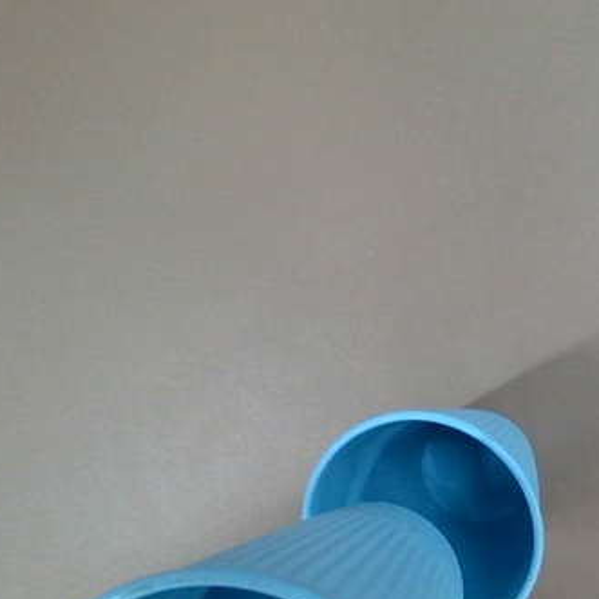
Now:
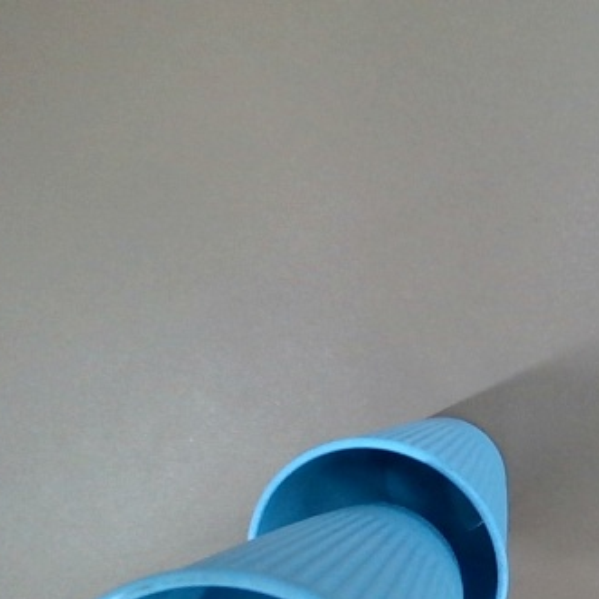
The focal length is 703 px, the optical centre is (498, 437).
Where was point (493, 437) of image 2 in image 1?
[521, 428]
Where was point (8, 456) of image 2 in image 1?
[68, 453]
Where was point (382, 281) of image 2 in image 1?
[415, 282]
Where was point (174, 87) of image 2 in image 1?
[219, 105]
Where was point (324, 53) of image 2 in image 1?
[358, 69]
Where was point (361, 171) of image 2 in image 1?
[393, 179]
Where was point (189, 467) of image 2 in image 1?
[235, 461]
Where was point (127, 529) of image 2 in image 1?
[178, 520]
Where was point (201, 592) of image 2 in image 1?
on the gripper
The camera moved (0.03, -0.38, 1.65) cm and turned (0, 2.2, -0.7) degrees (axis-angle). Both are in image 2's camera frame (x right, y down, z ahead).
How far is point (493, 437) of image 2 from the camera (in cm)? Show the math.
Same point in image 1: (521, 428)
Lens distortion: small
Corrected for the turn = (521, 428) rotated by (0, -2.2, 0.7) degrees = (494, 428)
Parallax in y = 428 − 437 = -9 px, too small to triangulate
Depth ≈ 31.7 cm
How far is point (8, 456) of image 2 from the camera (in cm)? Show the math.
Same point in image 1: (68, 453)
Lens distortion: too large to triangulate
Depth ≈ 34.7 cm
